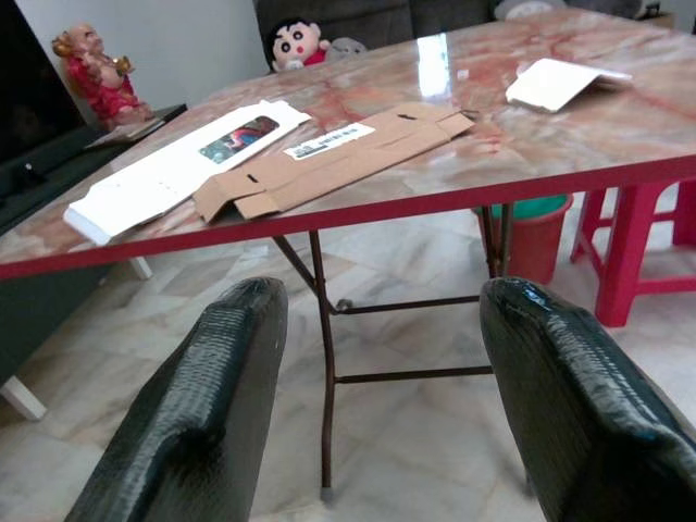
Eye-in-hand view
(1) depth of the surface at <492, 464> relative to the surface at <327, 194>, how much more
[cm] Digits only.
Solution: 44.9
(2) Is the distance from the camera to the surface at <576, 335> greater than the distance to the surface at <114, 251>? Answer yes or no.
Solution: no
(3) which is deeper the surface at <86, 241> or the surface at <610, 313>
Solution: surface at <610, 313>
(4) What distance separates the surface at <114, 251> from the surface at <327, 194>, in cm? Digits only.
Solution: 21.6
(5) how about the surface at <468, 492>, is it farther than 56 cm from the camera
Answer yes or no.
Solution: yes
